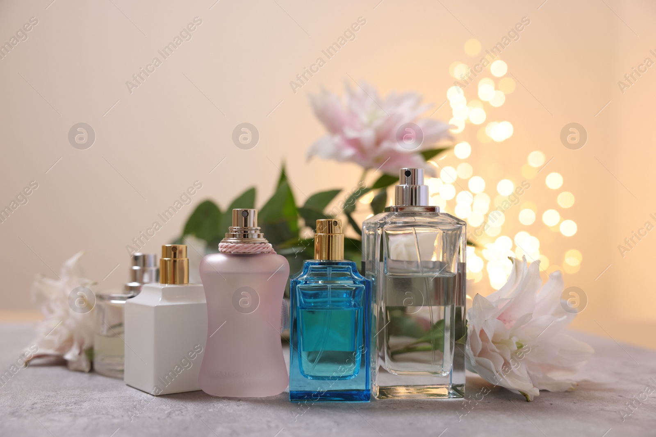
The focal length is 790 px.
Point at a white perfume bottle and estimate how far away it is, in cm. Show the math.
Pixel: (167, 329)
Edges: (157, 394), (177, 244)
Size in the image = sqrt((177 - 157)^2 + (394 - 244)^2) = 151 px
True size ≈ 8.9 cm
Distance from the camera = focal length * true size / size in the image = 790 * 8.9 / 151 = 46.6 cm
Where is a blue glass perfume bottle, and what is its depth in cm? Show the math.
Pixel: (330, 324)
Edges: (330, 219), (330, 400)
Size in the image = 400 - 219 = 181 px
True size ≈ 10.3 cm
Distance from the camera = focal length * true size / size in the image = 790 * 10.3 / 181 = 45.0 cm
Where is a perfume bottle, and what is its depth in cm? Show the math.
Pixel: (417, 294)
Edges: (411, 168), (421, 396)
Size in the image = sqrt((421 - 411)^2 + (396 - 168)^2) = 228 px
True size ≈ 13.2 cm
Distance from the camera = focal length * true size / size in the image = 790 * 13.2 / 228 = 45.7 cm
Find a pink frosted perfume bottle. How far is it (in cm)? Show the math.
Pixel: (244, 314)
Edges: (242, 396), (245, 209)
Size in the image = sqrt((245 - 242)^2 + (396 - 209)^2) = 187 px
True size ≈ 10.8 cm
Distance from the camera = focal length * true size / size in the image = 790 * 10.8 / 187 = 45.6 cm
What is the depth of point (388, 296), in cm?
45.1
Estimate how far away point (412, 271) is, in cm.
45.2
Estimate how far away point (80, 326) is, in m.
0.529
